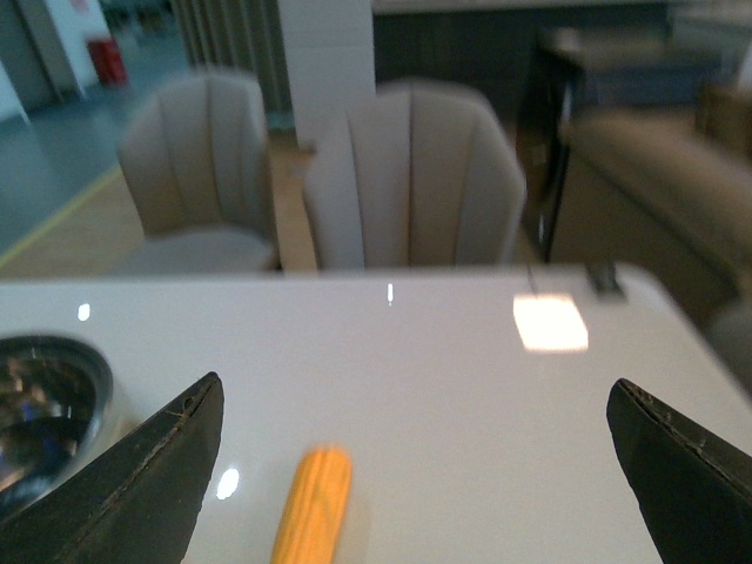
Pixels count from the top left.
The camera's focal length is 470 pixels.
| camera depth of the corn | 14 inches. |
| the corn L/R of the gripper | Left. |
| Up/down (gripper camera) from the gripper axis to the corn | Down. |
